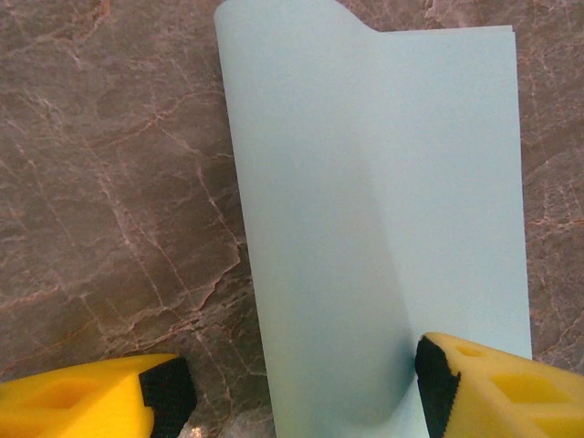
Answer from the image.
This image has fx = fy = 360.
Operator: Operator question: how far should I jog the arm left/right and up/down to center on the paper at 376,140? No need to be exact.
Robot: right 22 mm, up 49 mm
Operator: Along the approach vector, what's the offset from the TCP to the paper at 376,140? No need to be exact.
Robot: about 26 mm
